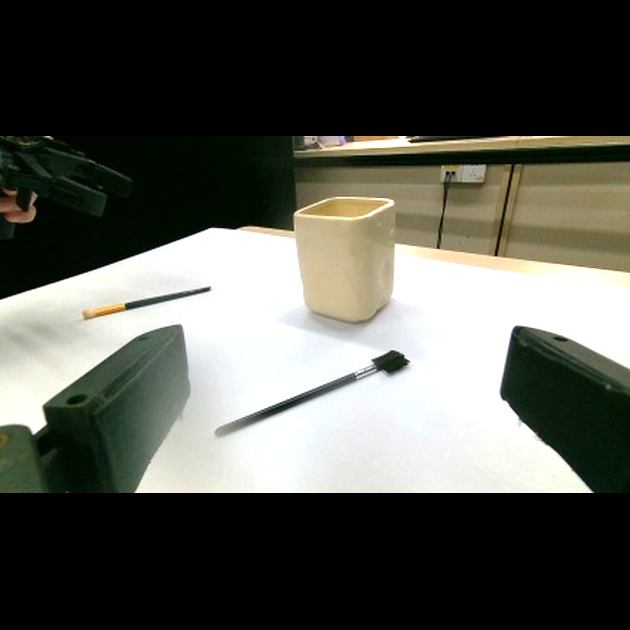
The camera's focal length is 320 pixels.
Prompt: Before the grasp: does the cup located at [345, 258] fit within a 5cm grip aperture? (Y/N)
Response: N

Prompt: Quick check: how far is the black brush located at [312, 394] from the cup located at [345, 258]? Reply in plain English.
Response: Around 12.4cm.

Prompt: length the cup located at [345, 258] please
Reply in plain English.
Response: It's 13.7cm long.

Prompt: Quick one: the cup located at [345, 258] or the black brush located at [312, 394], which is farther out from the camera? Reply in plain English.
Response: The cup is further away.

